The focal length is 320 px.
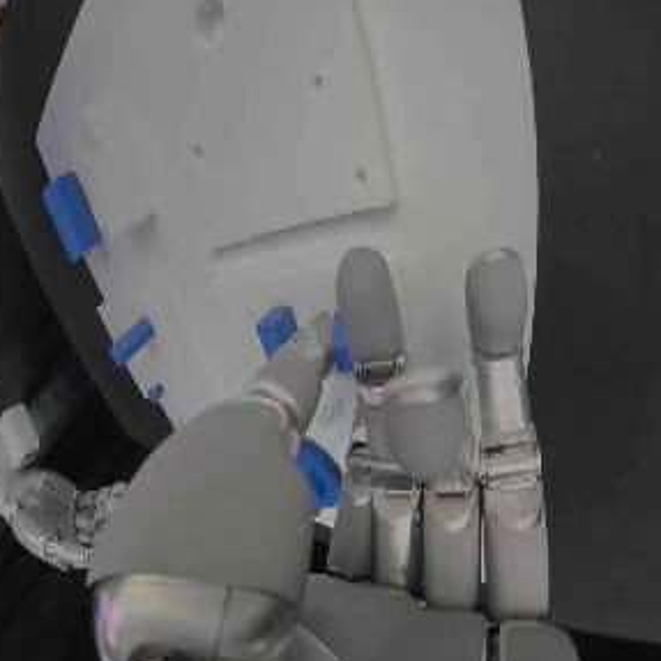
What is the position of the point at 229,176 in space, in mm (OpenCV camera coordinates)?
(-46, -59, 137)

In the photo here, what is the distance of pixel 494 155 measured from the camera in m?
0.092

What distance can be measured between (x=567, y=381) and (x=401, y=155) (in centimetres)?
10.0

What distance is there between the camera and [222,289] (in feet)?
0.612

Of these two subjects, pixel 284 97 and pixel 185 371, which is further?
pixel 185 371

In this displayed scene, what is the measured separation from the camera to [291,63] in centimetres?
10.1

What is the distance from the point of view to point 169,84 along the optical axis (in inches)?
5.01

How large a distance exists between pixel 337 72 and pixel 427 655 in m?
0.139

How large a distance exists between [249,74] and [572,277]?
0.135 meters

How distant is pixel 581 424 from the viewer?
0.115 meters

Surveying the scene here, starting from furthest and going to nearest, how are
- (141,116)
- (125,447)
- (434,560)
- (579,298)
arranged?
(125,447), (141,116), (579,298), (434,560)

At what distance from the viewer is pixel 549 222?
0.305 ft

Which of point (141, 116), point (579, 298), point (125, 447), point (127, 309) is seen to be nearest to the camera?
point (579, 298)

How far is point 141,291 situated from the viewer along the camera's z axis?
0.223 m

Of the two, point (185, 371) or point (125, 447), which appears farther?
point (125, 447)

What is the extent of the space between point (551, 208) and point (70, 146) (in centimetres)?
32.5

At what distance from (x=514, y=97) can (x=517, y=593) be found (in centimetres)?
11.8

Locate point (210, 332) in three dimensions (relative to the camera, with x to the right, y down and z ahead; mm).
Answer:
(-85, 0, 214)

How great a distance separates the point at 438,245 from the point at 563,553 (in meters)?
0.187

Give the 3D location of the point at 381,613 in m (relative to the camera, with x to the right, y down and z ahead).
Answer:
(0.014, 0.057, 0.065)

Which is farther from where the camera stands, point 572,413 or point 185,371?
point 185,371

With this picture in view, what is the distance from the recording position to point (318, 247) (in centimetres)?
14.1

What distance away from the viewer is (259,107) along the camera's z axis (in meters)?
0.114
